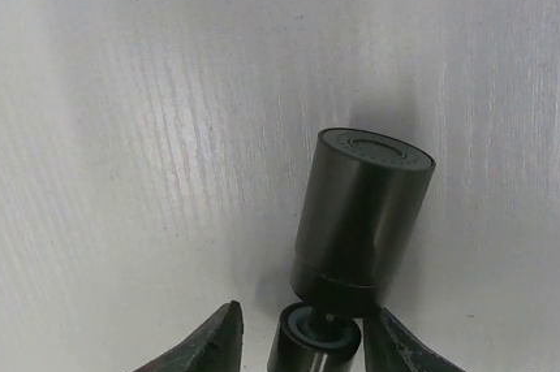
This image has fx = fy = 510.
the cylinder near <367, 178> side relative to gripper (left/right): Right.
